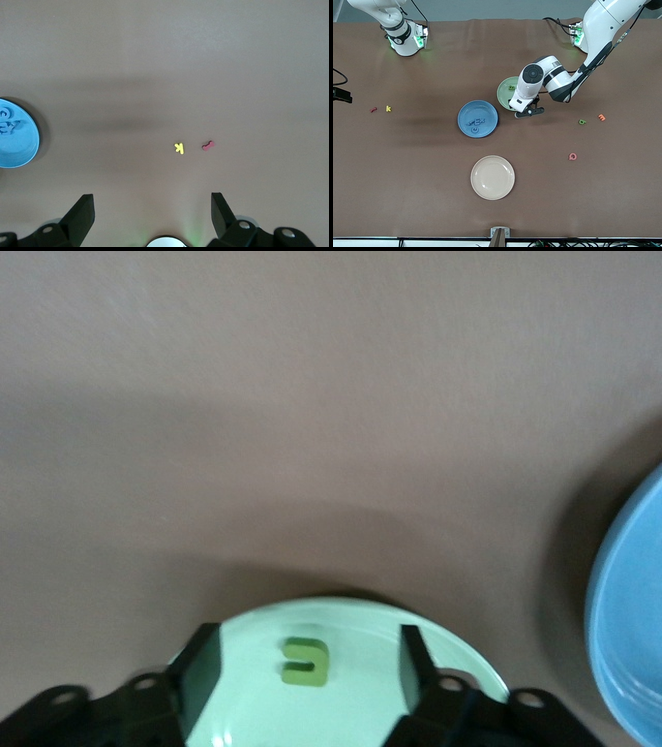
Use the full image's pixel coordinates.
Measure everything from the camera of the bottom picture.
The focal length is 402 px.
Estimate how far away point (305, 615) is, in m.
0.20
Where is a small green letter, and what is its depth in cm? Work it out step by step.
Location: (307, 659)
Opposite edges: (303, 685), (307, 638)
Size in pixels = sqrt((307 - 303)**2 + (685 - 638)**2) = 47 px
True size ~ 2.5 cm
Depth = focal length * true size / size in pixels = 402 * 2.5 / 47 = 21.4 cm
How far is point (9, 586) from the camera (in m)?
0.21
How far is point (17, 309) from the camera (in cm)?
17.2
